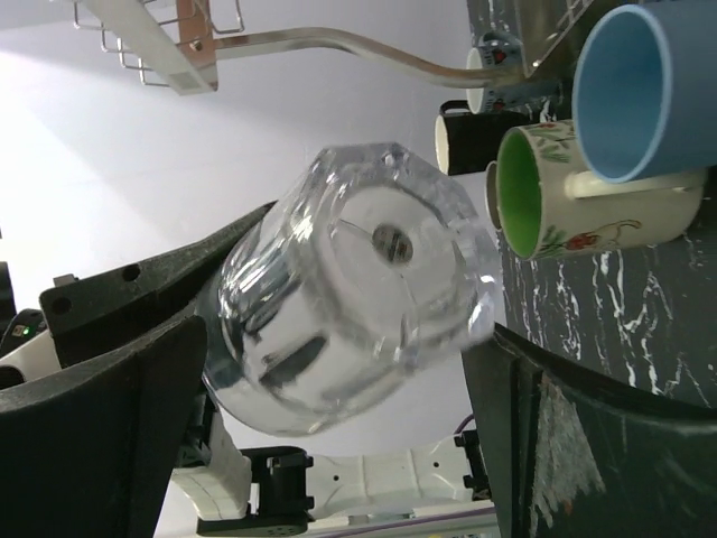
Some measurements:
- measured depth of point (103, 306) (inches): 7.7
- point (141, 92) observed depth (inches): 32.3
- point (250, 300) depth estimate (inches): 5.1
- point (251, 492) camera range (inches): 20.5
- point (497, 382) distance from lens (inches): 4.5
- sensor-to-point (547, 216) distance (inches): 11.6
